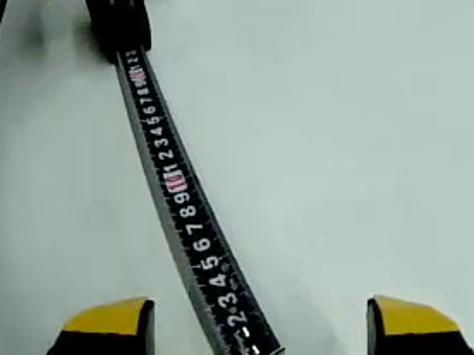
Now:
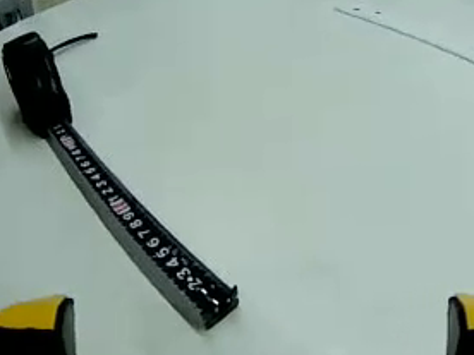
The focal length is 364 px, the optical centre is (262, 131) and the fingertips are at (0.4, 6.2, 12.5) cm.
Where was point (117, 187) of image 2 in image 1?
[179, 154]
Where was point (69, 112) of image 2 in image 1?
[148, 37]
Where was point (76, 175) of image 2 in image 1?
[135, 122]
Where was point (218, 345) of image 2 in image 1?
out of view
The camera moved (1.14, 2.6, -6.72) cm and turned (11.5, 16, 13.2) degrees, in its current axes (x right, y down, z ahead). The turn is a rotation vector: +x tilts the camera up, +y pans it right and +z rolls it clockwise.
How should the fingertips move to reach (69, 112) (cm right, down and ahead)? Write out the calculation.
In image 1: (148, 37)
Lens distortion: too large to triangulate
Depth: about 30.6 cm
Right of the camera: about -18.0 cm
Down from the camera: about -1.8 cm
From the fingertips = (right, down, depth) - fingertips = (-18.0, -1.8, 30.6) - (0.4, 6.2, 12.5) = (-18.4, -8.0, 18.1) cm
Between the fingers? no
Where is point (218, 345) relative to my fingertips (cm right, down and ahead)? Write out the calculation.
In image 1: out of view, so can't triangulate
Depth: about 16.8 cm
Right of the camera: about -2.3 cm
Down from the camera: about 11.4 cm
From the fingertips = (right, down, depth) - fingertips = (-2.3, 11.4, 16.8) - (0.4, 6.2, 12.5) = (-2.7, 5.2, 4.3) cm
Between the fingers? no
